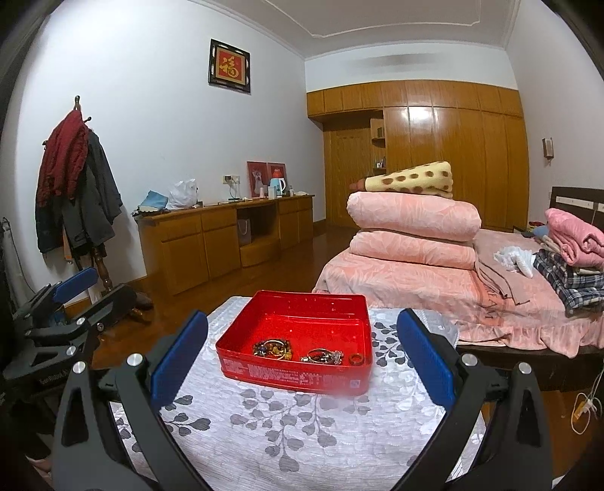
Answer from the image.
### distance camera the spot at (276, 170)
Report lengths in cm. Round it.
Around 305cm

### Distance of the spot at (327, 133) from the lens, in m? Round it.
Around 3.97m

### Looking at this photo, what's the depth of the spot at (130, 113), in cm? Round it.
Around 131cm

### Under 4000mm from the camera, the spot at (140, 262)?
Yes

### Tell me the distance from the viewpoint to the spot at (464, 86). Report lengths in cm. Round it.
Around 212cm

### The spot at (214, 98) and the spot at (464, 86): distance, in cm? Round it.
Around 338cm

